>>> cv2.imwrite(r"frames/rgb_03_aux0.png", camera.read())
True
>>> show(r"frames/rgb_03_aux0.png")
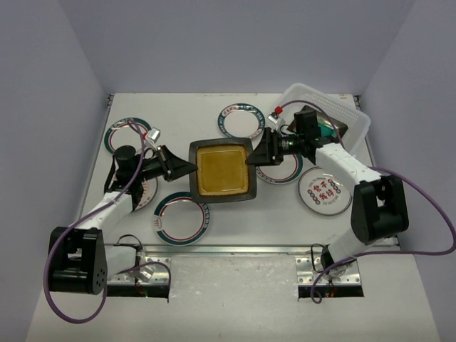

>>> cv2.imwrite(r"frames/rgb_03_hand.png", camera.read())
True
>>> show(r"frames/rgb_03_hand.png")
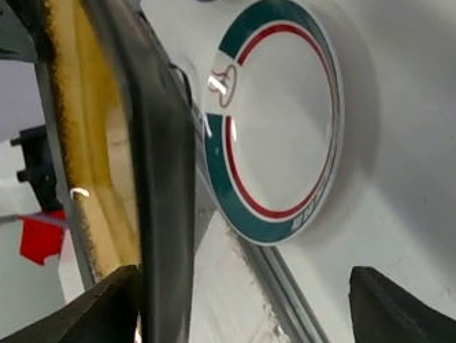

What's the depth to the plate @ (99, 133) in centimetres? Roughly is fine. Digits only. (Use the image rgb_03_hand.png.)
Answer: 25
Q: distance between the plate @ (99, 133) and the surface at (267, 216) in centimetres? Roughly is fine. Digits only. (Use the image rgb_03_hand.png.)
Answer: 22
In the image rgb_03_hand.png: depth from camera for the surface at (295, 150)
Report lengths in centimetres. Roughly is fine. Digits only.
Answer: 43
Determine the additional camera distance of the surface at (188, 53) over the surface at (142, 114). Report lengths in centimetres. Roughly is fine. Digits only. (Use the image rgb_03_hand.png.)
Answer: 49
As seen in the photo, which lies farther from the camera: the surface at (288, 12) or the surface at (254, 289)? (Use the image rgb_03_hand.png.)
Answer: surface at (254, 289)
